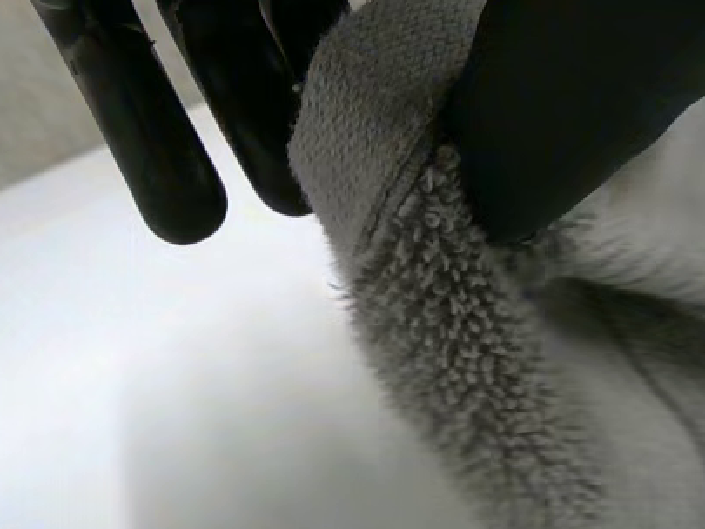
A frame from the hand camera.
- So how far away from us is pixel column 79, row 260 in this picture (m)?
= 0.43
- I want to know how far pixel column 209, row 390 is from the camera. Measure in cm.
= 31
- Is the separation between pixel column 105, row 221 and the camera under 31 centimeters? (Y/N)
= N
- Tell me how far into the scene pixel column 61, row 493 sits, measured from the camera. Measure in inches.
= 11
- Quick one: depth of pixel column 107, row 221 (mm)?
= 470
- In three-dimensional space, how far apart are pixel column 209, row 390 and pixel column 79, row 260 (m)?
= 0.17
